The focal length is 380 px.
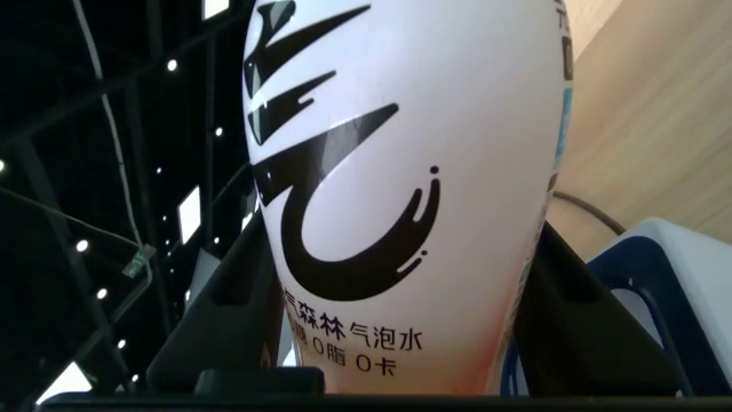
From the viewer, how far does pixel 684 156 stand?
0.253 metres

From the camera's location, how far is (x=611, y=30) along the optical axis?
34.4 centimetres

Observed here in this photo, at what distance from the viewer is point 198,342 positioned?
0.255 ft
